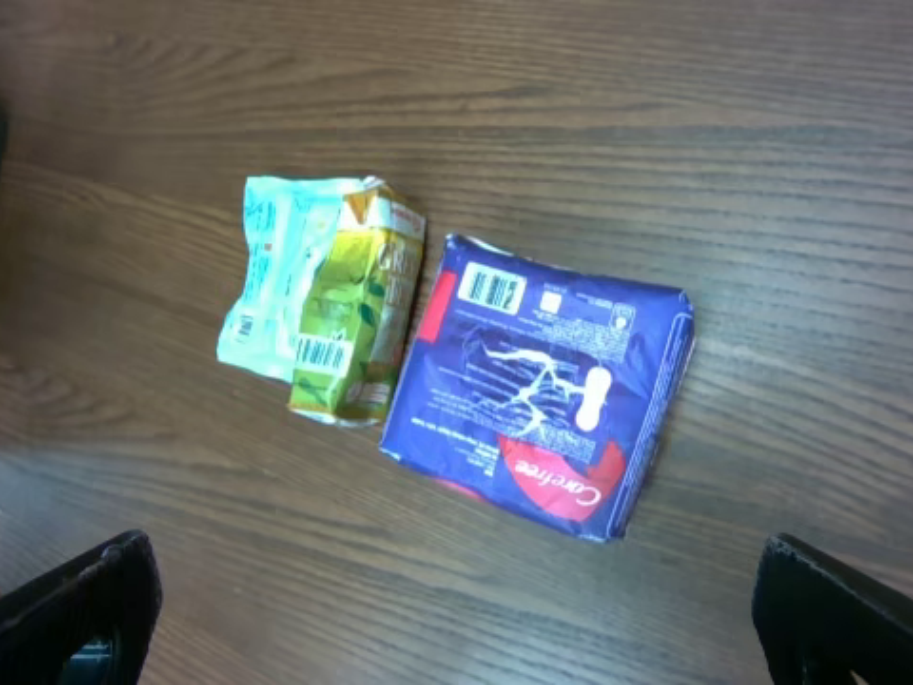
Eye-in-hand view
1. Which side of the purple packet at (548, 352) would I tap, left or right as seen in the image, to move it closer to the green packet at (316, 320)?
right
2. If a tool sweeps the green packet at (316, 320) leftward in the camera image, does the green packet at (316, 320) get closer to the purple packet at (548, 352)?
no
